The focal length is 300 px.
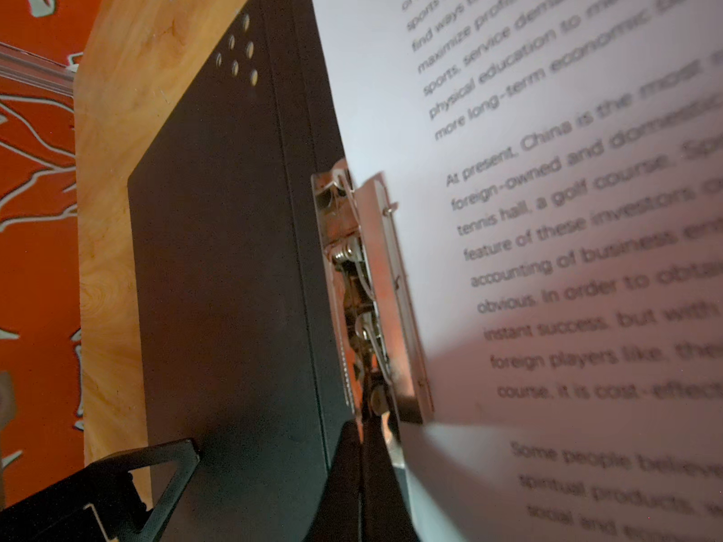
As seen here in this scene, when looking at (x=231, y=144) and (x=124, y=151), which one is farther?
(x=124, y=151)

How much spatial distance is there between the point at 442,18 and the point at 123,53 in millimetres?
380

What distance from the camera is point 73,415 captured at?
51.9 cm

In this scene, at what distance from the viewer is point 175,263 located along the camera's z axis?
222mm

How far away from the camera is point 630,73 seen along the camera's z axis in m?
0.061

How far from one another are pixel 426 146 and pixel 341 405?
0.319ft

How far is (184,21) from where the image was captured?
211mm

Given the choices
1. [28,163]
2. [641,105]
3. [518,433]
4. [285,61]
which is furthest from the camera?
[28,163]

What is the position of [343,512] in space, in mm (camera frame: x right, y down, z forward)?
(-4, 45, 62)

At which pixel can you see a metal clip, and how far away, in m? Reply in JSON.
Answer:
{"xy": [361, 281], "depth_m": 0.110}

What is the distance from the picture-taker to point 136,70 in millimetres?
283

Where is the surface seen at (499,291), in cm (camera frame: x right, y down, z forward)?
(3.7, 0.5, 8.0)

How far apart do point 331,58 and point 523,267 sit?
0.103 meters

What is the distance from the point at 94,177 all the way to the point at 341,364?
48.2cm

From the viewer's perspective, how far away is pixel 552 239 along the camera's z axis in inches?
2.81

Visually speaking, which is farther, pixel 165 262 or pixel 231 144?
pixel 165 262

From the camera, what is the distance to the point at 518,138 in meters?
0.074

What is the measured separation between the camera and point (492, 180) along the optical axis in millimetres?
79
